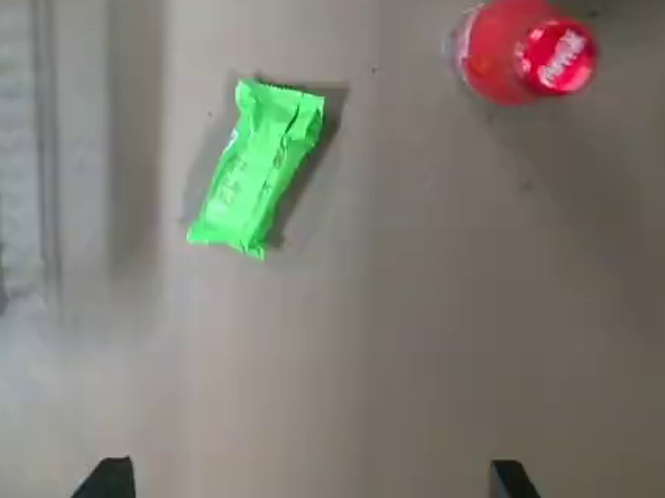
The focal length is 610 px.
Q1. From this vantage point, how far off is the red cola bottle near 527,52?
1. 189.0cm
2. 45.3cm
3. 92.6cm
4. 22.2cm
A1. 4

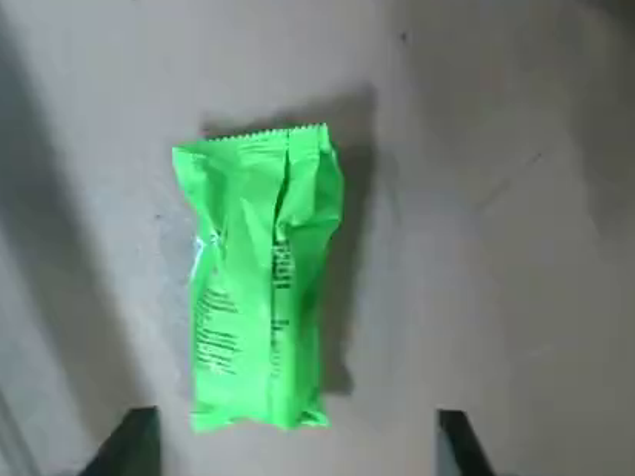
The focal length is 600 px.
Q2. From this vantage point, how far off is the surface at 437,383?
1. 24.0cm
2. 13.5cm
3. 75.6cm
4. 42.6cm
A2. 1

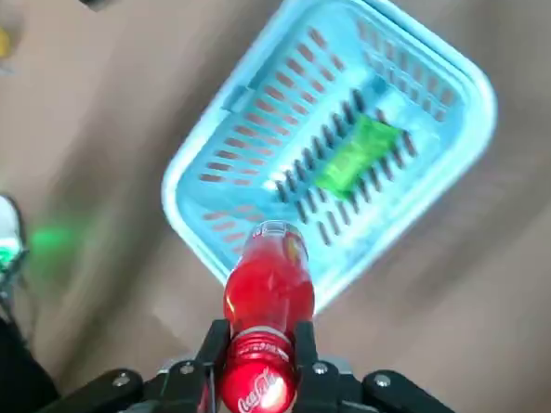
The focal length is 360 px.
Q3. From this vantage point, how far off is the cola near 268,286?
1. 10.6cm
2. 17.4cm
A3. 2

